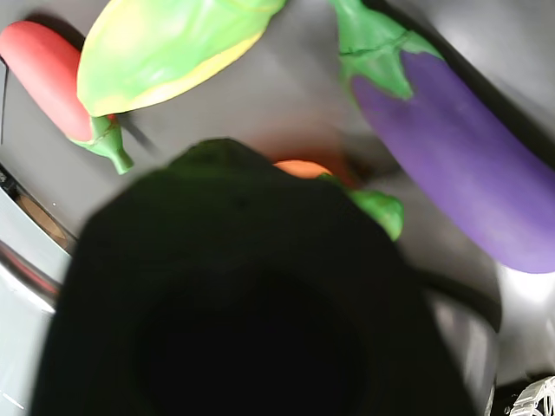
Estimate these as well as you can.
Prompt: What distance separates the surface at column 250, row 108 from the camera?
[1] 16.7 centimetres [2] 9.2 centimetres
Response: 1

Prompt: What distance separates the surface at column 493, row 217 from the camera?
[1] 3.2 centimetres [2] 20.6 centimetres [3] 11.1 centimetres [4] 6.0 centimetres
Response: 3

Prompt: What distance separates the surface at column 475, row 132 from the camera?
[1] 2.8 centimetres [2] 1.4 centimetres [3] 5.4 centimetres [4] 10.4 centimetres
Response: 4

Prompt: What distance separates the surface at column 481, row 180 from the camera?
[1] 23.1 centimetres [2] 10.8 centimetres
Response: 2

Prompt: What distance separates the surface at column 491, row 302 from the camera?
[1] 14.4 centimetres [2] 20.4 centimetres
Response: 2

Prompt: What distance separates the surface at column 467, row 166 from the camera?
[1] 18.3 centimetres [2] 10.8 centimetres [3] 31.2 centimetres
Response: 2

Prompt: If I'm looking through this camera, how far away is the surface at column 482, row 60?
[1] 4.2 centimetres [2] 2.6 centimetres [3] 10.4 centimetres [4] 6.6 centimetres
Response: 3

